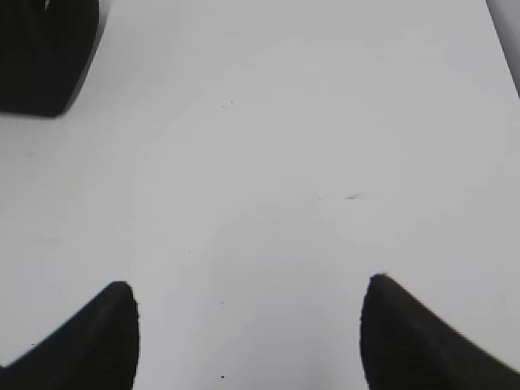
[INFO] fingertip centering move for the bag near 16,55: Left: 19.2 centimetres / up: 2.9 centimetres
